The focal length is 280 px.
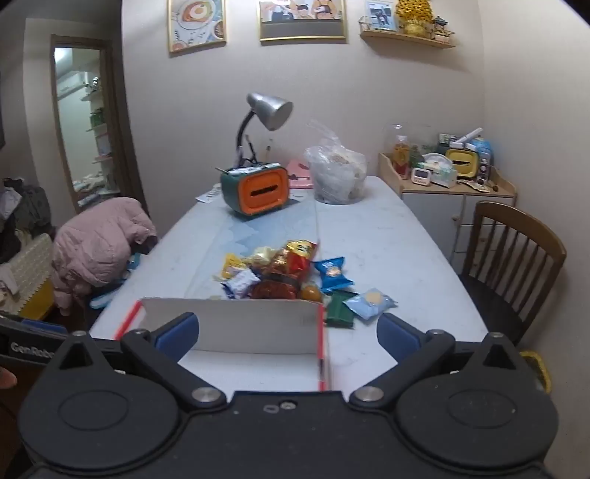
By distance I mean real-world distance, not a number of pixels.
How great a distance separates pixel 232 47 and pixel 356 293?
1.201 metres

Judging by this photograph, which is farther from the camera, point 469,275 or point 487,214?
point 469,275

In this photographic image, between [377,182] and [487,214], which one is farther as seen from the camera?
[377,182]

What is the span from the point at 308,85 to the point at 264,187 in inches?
24.53

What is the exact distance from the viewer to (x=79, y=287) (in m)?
0.971

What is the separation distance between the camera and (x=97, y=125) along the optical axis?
7.842ft

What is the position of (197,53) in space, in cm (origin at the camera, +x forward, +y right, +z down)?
(104.2, -46.0, -89.9)

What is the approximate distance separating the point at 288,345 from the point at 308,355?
38 mm

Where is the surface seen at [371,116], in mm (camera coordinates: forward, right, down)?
(1171, 358, -580)

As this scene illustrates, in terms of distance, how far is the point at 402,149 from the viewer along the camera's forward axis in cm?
104.2

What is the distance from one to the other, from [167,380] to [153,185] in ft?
5.100

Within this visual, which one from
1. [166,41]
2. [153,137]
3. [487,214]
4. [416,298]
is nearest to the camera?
[416,298]

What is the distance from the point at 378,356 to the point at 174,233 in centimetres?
70.6

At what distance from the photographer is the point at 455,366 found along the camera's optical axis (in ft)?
0.249

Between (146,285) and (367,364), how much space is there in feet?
1.688

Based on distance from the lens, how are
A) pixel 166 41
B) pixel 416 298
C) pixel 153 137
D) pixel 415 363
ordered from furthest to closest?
pixel 153 137
pixel 166 41
pixel 416 298
pixel 415 363

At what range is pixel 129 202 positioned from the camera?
3.820 ft

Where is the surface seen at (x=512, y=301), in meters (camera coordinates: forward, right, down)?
(0.830, 0.877, 0.236)

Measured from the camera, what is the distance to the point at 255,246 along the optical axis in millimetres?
722

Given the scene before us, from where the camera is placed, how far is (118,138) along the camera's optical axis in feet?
7.755

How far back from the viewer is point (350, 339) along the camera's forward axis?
16.74 inches

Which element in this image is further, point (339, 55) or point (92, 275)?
point (339, 55)

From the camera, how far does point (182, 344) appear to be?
10.7 cm
